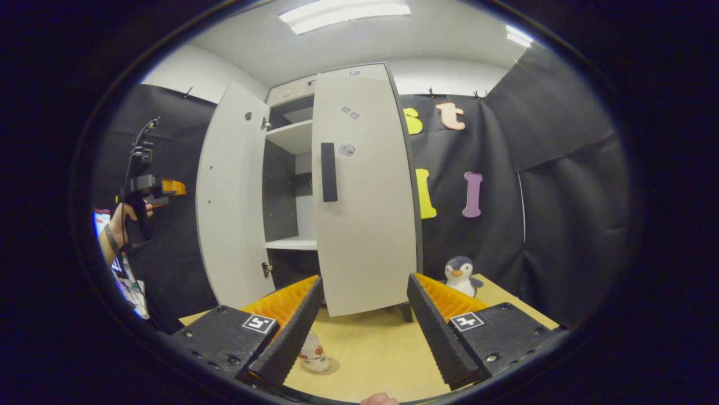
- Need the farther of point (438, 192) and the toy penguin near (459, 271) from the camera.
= point (438, 192)
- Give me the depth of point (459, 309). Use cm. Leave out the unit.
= 8.1
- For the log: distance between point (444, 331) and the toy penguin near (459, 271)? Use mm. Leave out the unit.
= 614
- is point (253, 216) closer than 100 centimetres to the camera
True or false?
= true
